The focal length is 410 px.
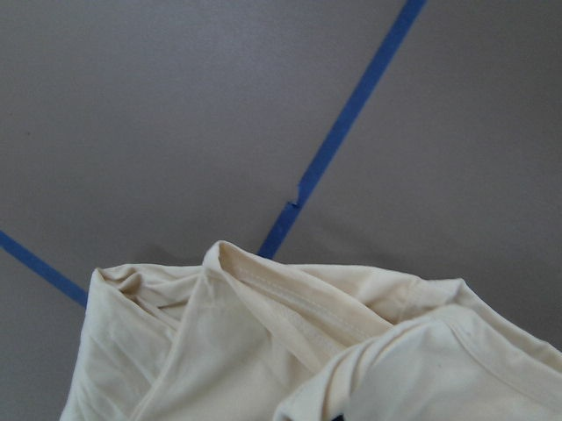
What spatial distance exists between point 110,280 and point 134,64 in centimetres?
13.4

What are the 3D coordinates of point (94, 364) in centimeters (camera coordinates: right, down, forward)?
(-11.3, 9.4, 24.5)

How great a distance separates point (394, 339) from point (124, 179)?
0.607 ft

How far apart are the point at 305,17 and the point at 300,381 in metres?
0.208

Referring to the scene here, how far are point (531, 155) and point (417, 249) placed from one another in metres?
0.078

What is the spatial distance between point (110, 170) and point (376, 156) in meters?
0.164

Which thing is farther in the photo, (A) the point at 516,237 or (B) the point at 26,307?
(B) the point at 26,307

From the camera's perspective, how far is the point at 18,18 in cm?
27.0

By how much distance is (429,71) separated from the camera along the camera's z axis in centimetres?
22.3

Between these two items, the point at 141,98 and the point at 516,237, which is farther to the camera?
the point at 141,98

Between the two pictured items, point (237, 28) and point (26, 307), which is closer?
point (237, 28)

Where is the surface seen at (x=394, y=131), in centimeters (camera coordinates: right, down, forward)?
(6.3, -4.4, 22.7)

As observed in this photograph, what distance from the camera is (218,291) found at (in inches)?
9.11

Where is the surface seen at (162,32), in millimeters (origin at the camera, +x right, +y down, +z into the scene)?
(-73, -109, 250)

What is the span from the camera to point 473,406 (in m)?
0.214

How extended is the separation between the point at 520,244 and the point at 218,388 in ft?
0.609

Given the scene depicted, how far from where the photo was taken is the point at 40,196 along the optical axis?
0.264 metres

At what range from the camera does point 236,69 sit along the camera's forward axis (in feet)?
0.795

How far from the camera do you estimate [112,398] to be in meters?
0.243

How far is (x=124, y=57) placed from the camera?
10.02 inches

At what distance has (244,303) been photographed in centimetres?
22.8
